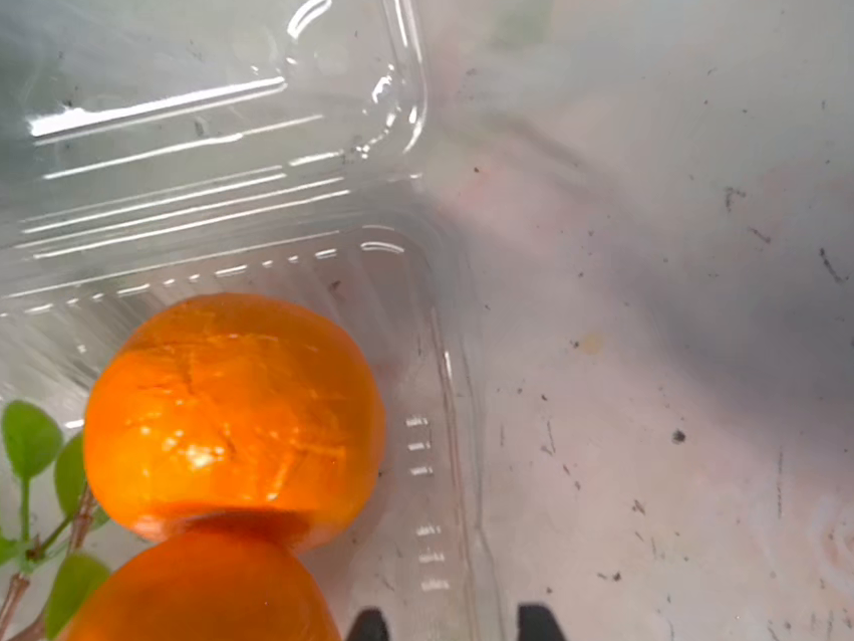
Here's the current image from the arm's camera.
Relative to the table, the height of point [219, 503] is 0.05 m.
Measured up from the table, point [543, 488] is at 0.00 m.
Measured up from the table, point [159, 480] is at 0.05 m.
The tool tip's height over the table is 0.09 m.
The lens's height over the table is 0.19 m.
